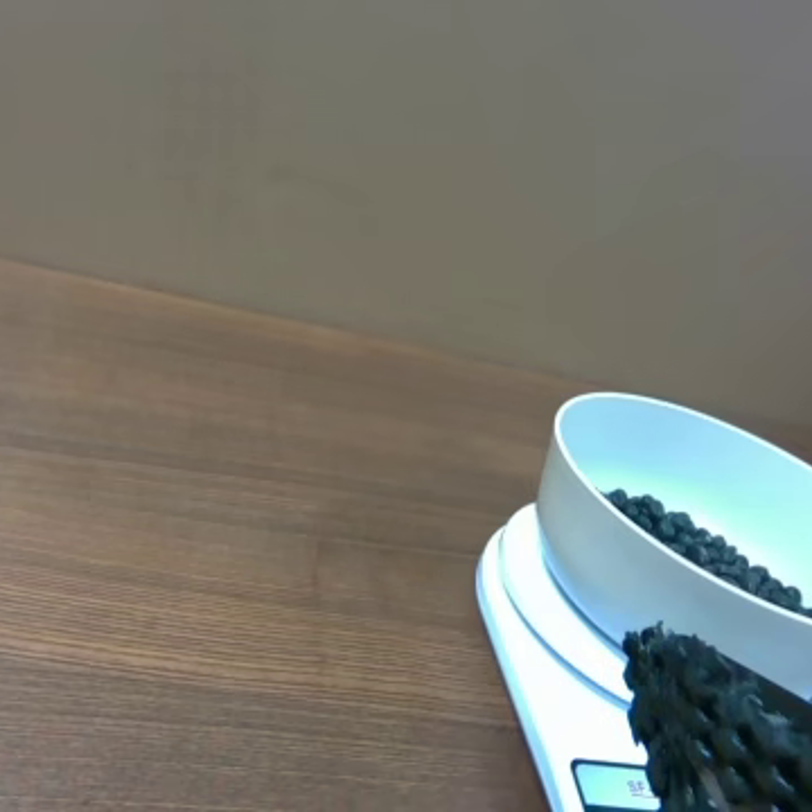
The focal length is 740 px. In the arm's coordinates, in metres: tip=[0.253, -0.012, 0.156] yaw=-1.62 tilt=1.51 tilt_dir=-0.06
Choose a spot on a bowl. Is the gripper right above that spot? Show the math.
Bowl: at (740, 544)
Where the gripper would land: below the picture
Error right in the picture ≈ 0.268 m
Error up in the picture ≈ 0.237 m
Picture right, in the arm's axes = (cos(yaw), sin(yaw)) = (cos(-1.62), sin(-1.62)) = (-0.049, -0.999)
Picture up, in the arm's axes = (-sin(yaw), cos(yaw)) = (0.999, -0.049)
Move = error right · picture right + error up · picture up = 0.268 · (-0.049, -0.999) + 0.237 · (0.999, -0.049) = (0.224, -0.279) m
Goal = tip + move = (0.253, -0.012) + (0.224, -0.279) = (0.477, -0.291) m
Length of the move = √(0.224² + (-0.279)²) = 0.358 m
Lined up (within 0.02 m)? 0.358 ≥ 0.02, so no
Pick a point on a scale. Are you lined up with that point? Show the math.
Scale: at (544, 643)
Where the gripper would land: below the picture
Error right in the picture ≈ 0.143 m
Error up in the picture ≈ 0.163 m
Picture right, in the arm's axes = (cos(yaw), sin(yaw)) = (cos(-1.62), sin(-1.62)) = (-0.049, -0.999)
Picture up, in the arm's axes = (-sin(yaw), cos(yaw)) = (0.999, -0.049)
Move = error right · picture right + error up · picture up = 0.143 · (-0.049, -0.999) + 0.163 · (0.999, -0.049) = (0.156, -0.151) m
Goal = tip + move = (0.253, -0.012) + (0.156, -0.151) = (0.409, -0.163) m
Length of the move = √(0.156² + (-0.151)²) = 0.217 m
Lined up (within 0.02 m)? 0.217 ≥ 0.02, so no
